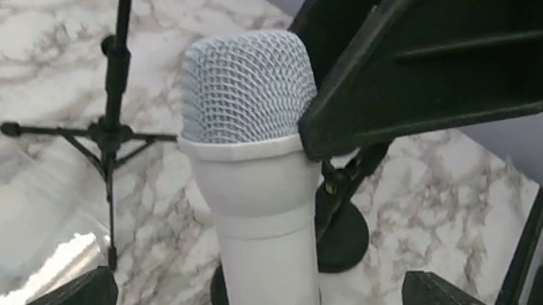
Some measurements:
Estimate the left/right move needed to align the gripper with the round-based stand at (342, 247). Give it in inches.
right by 2.7 inches
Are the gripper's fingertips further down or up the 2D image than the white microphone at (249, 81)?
down
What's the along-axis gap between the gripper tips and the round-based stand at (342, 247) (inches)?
10.3 inches
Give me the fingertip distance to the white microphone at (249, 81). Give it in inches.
2.3 inches
